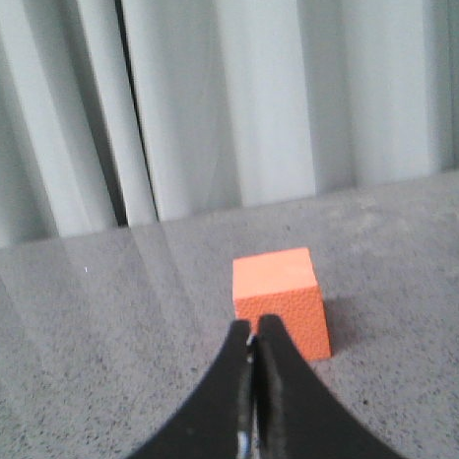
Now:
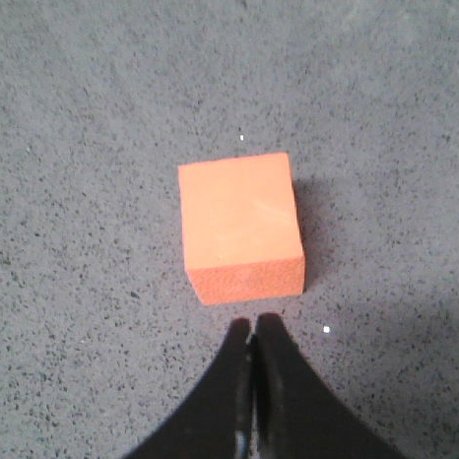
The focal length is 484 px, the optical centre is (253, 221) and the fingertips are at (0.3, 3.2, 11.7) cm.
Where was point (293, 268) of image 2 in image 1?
[313, 303]
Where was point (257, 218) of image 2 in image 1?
[286, 273]
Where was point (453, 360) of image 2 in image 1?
out of view
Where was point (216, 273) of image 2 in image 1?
[255, 306]
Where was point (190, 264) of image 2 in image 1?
[236, 296]
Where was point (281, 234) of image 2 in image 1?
[302, 277]
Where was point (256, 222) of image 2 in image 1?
[285, 274]
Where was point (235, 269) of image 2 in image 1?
[269, 301]
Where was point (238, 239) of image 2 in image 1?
[272, 282]
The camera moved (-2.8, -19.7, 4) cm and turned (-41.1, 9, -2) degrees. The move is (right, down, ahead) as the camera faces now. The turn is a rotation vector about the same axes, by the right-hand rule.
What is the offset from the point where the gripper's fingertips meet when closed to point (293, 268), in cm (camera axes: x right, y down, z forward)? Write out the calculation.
In image 1: (313, 303)
Lens distortion: small
With the camera's turn undone = (313, 303) rotated by (41.1, -9, 2) degrees = (240, -74)
Disparity in y = -74 - 268 = -342 px
Pixels from centre = -74 - 221 = -295 px
Depth = (focal length × move down - pixels from centre × move ahead) / disparity = (484 × (-19.7) - (-295) × 4) / (-342) = (-9534.8 - (-1180)) / (-342) = -8354.8 / (-342) = 24.4 cm
Right of the camera = (x - centre x) × depth / focal length = (293 - 253) × 24.4 / 484 = 2.0 cm
Down from the camera = (y - centre y) × depth / focal length = (268 - 221) × 24.4 / 484 = 2.4 cm
From the fingertips = (right, down, depth) - fingertips = (2.0, 2.4, 24.4) - (0.3, 3.2, 11.7) = (1.7, -0.8, 12.7) cm
Would closing now pinch that exact spot? no
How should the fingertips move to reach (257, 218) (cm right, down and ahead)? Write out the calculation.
In image 1: (286, 273)
Lens distortion: small
With the camera's turn undone = (286, 273) rotated by (41.1, -9, 2) degrees = (210, -119)
Disparity in y = -119 - 218 = -337 px
Pixels from centre = -119 - 221 = -340 px
Depth = (focal length × move down - pixels from centre × move ahead) / disparity = (484 × (-19.7) - (-340) × 4) / (-337) = (-9534.8 - (-1360)) / (-337) = -8174.8 / (-337) = 24.3 cm
Right of the camera = (x - centre x) × depth / focal length = (257 - 253) × 24.3 / 484 = 0.2 cm
Down from the camera = (y - centre y) × depth / focal length = (218 - 221) × 24.3 / 484 = -0.2 cm
From the fingertips = (right, down, depth) - fingertips = (0.2, -0.2, 24.3) - (0.3, 3.2, 11.7) = (-0.1, -3.4, 12.6) cm
Would closing now pinch that exact spot? no
